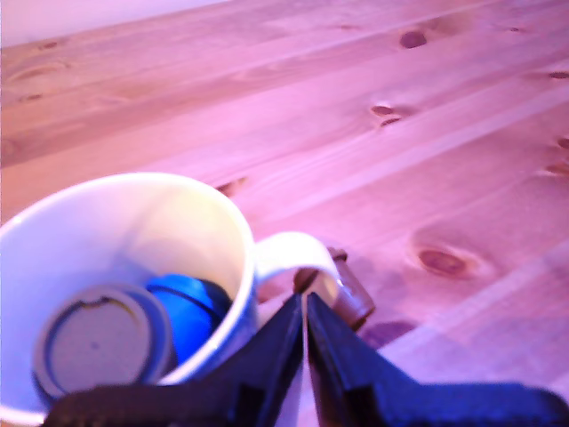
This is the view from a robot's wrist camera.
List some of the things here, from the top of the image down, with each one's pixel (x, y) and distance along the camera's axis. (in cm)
- white mug: [127, 228]; 14.9 cm
- blue plastic object: [195, 308]; 15.1 cm

